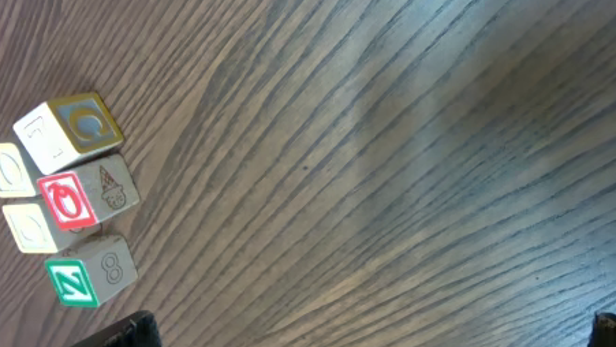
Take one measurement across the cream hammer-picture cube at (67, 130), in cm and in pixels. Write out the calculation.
Actual size ≈ 3.1 cm
Opposite edges: (54, 99), (80, 160)
Size in the image = √((80 - 54)² + (160 - 99)²) = 66 px
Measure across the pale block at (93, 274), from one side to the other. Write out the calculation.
Actual size ≈ 3.8 cm
Opposite edges: (78, 243), (106, 299)
Size in the image = √((106 - 78)² + (299 - 243)²) = 63 px
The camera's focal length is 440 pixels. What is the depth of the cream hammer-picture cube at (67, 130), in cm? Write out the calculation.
Distance = focal length × actual size / size in the image = 440 × 3.1 / 66 = 20.7 cm
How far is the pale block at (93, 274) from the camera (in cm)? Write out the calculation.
Distance = focal length × actual size / size in the image = 440 × 3.8 / 63 = 26.5 cm
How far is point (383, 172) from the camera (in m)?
0.202
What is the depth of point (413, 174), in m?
0.198
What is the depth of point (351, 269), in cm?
22.6
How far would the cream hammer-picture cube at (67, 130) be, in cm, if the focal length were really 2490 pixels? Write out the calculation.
Distance = focal length × actual size / size in the image = 2490 × 3.1 / 66 = 117.0 cm
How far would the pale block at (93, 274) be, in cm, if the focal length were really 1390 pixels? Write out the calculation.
Distance = focal length × actual size / size in the image = 1390 × 3.8 / 63 = 83.8 cm
